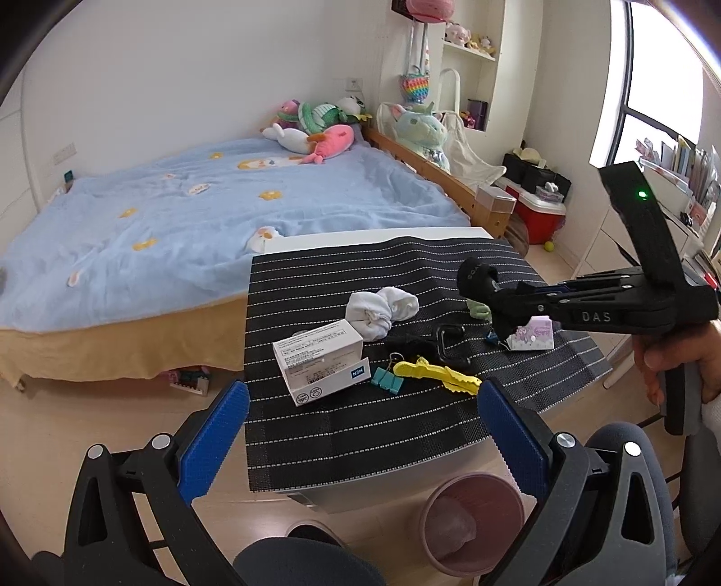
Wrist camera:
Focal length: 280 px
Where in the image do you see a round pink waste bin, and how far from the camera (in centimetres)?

(473, 528), 44.8 cm

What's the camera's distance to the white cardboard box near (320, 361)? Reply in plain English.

Maybe 20.2 cm.

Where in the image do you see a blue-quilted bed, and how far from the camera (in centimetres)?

(216, 212), 61.8 cm

